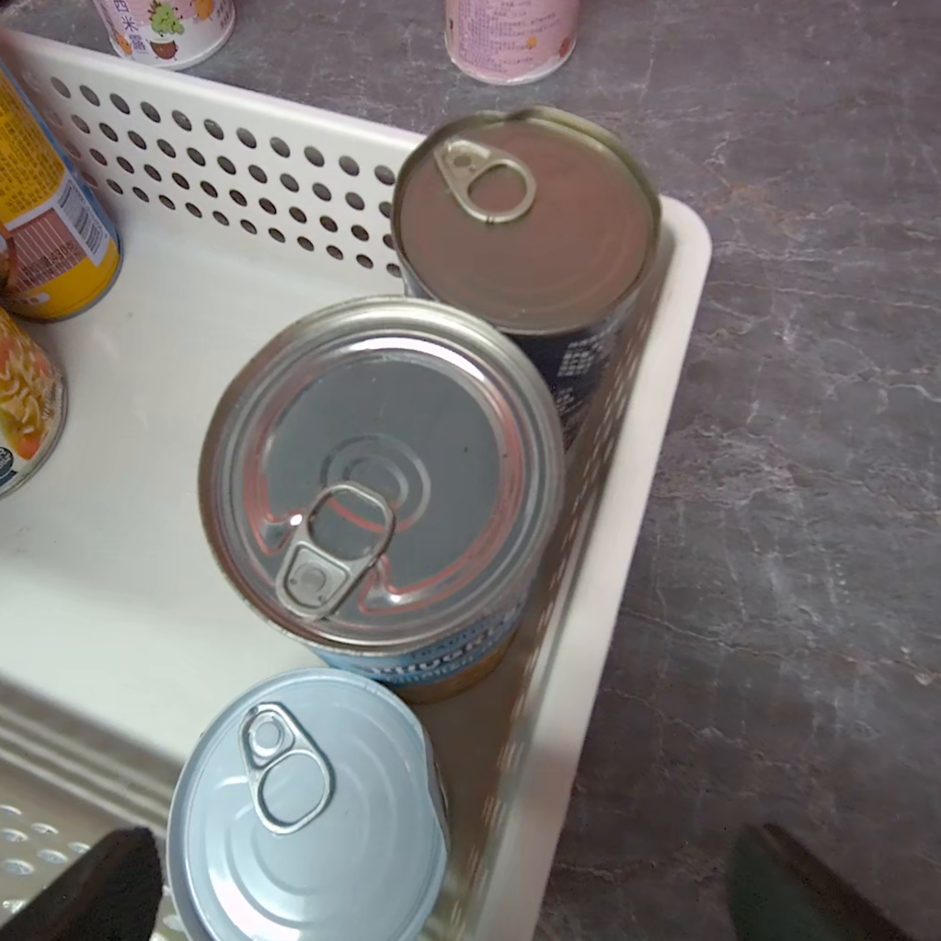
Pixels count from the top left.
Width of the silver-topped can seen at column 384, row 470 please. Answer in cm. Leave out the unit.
8.6
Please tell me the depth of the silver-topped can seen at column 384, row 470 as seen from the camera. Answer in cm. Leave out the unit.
14.9
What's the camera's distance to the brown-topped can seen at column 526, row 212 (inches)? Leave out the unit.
6.8
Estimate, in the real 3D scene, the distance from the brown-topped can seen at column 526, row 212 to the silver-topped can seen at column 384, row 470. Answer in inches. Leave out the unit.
3.2
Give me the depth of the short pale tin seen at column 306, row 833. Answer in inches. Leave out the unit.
6.4
